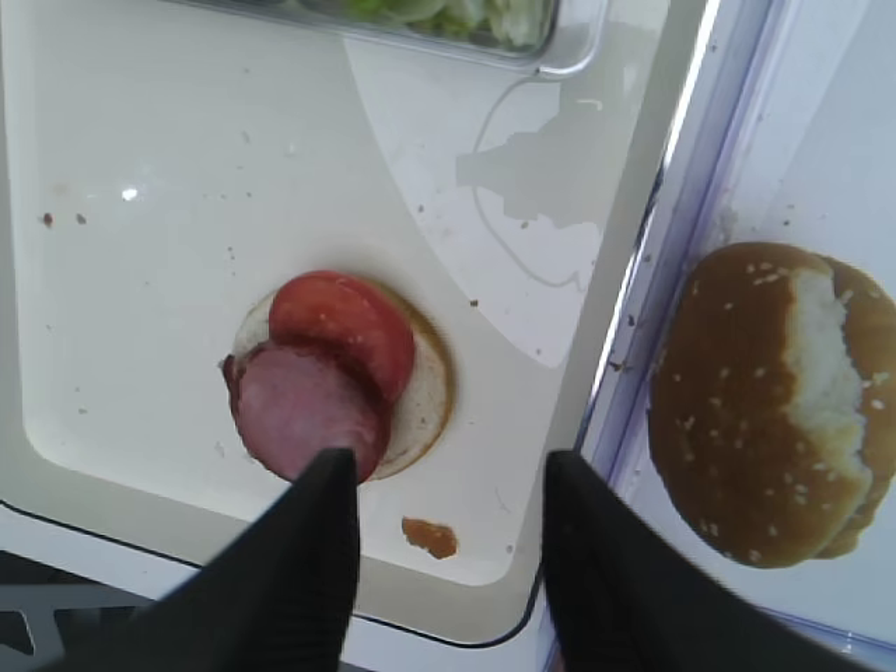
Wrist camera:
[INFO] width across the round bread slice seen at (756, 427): 5.8 centimeters
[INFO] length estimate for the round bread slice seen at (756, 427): 8.4 centimeters
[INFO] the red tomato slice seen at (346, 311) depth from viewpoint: 23.8 centimeters
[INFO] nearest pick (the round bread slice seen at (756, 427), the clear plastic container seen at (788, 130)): The round bread slice
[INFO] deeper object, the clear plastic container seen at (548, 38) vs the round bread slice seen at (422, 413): The round bread slice
